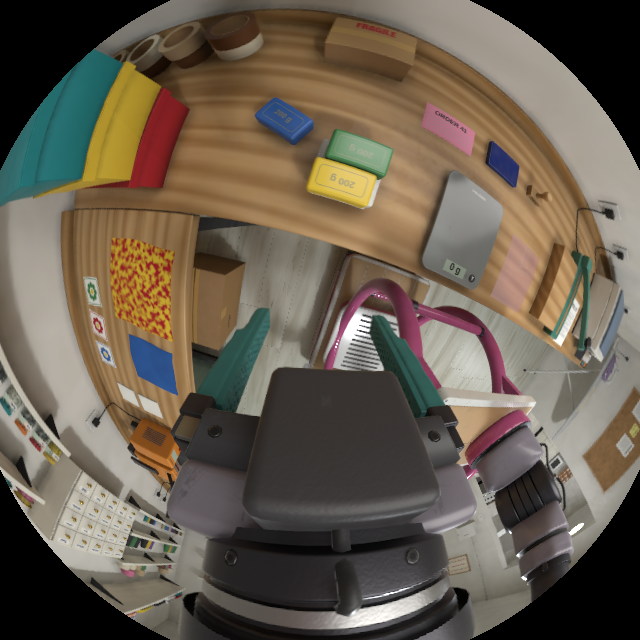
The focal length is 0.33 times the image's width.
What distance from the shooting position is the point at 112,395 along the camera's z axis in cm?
59.6

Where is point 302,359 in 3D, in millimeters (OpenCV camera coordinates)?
(-119, 270, 1434)

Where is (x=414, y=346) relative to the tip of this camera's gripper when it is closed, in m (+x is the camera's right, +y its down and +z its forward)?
(0.184, 0.051, 0.218)

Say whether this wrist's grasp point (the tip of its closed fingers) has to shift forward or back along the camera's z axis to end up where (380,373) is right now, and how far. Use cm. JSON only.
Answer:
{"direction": "back", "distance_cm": 11.9}

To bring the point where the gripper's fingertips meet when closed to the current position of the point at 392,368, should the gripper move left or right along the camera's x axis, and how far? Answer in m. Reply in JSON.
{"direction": "right", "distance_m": 0.041}

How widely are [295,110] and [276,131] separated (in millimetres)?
51

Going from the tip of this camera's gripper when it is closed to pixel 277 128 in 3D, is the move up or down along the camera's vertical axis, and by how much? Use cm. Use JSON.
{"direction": "up", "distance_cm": 31.7}

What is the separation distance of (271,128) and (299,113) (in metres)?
0.055

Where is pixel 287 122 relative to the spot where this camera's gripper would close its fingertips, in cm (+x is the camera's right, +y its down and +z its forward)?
(-5.4, -32.7, 7.3)

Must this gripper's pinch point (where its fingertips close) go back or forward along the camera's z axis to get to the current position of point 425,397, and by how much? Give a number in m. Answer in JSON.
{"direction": "back", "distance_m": 0.086}

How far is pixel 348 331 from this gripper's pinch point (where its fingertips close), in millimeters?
879

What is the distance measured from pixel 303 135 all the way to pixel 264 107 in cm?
9.1

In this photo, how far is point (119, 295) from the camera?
40.0 centimetres

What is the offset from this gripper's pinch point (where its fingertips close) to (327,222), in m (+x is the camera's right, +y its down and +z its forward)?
(0.013, -0.176, 0.186)

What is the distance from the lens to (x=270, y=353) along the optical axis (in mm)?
1411

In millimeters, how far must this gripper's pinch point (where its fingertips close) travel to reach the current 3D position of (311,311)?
1113

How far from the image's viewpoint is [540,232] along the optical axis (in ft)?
1.073

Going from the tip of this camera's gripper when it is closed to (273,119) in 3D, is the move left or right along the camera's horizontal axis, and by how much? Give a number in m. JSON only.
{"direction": "left", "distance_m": 0.078}

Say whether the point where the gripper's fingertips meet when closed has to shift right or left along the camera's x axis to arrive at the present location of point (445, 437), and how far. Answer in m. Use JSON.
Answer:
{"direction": "right", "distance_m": 0.040}

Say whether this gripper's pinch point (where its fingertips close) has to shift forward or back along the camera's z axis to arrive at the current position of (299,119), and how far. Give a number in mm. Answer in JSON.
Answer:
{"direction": "forward", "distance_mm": 71}
